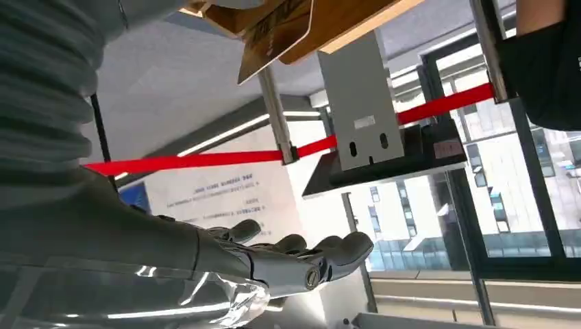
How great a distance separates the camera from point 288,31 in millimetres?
142

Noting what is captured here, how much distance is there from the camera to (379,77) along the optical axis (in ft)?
3.04

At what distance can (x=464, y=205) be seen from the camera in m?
3.06
